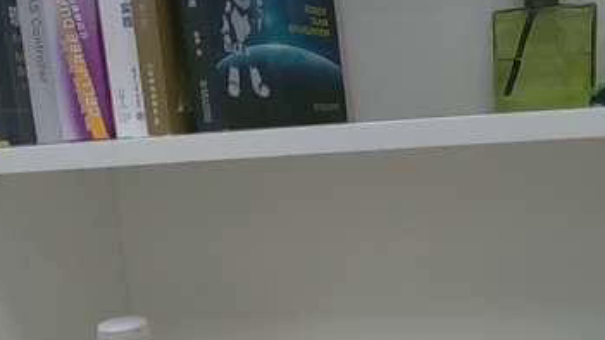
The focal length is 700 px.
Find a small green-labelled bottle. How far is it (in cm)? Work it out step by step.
Pixel: (545, 38)
Opposite edges: (493, 41), (595, 41)
Apparent span = 595 - 493 = 102 px
True span ~ 9.0 cm
Distance = focal length * true span / apparent span = 700 * 9.0 / 102 = 61.8 cm
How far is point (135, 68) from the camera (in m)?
0.507
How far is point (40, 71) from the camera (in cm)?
54.2
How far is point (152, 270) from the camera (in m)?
0.747
